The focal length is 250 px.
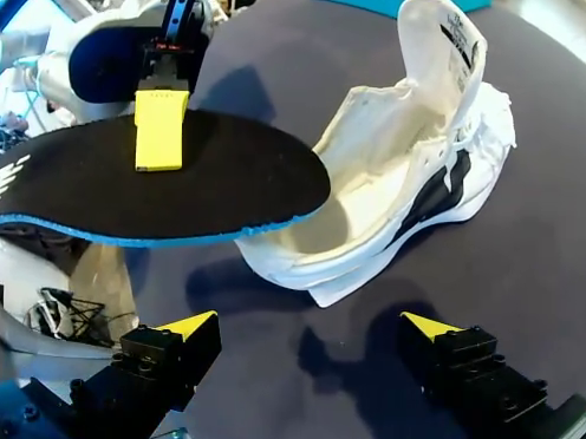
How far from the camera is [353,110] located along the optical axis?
0.143 meters

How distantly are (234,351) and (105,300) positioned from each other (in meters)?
2.068

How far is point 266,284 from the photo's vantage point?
0.242 metres

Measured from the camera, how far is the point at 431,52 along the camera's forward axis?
0.349 ft

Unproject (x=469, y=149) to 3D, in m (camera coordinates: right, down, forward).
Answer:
(0.135, -0.056, 0.151)

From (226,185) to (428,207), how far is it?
0.419 feet

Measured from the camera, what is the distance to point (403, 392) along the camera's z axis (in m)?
0.160

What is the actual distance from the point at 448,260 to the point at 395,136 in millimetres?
117

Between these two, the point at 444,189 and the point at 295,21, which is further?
the point at 295,21

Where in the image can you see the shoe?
[399,185]

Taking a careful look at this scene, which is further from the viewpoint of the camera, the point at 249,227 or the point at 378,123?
the point at 378,123

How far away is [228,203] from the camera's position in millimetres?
100

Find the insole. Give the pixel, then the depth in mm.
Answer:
(140, 190), 86 mm

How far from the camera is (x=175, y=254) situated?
0.998 ft

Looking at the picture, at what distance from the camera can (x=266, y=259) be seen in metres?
0.137

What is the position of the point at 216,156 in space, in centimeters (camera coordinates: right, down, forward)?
(-3.6, -3.0, 11.2)

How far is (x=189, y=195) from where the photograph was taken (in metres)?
0.094

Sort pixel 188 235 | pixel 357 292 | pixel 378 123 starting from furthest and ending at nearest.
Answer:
pixel 357 292 > pixel 378 123 > pixel 188 235

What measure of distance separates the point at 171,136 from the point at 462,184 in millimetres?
193
